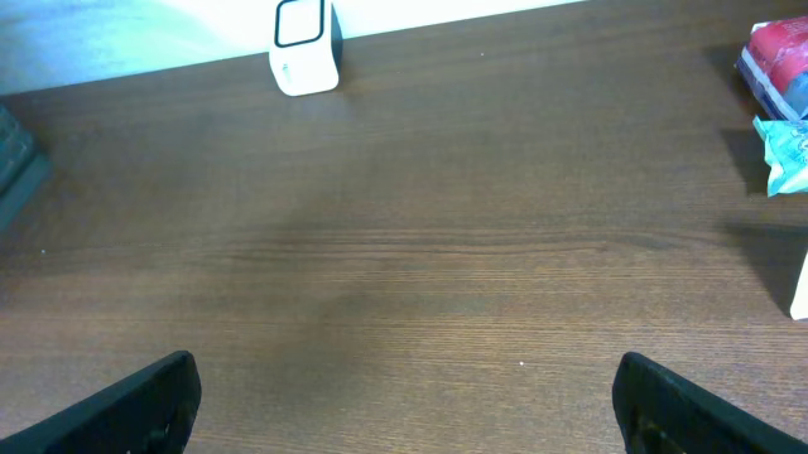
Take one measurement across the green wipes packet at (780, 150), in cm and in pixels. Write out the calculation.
Real size ≈ 6.2 cm
Edge pixels: (780, 121), (780, 193)
Apparent size = 193 - 121 = 72 px
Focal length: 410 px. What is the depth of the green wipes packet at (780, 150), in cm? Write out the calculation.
Distance = focal length * real size / apparent size = 410 * 6.2 / 72 = 35.3 cm
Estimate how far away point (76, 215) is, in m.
0.549
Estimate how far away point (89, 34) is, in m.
0.707
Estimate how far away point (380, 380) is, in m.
0.334
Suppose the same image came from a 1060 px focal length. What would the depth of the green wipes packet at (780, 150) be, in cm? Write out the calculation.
Distance = focal length * real size / apparent size = 1060 * 6.2 / 72 = 91.3 cm
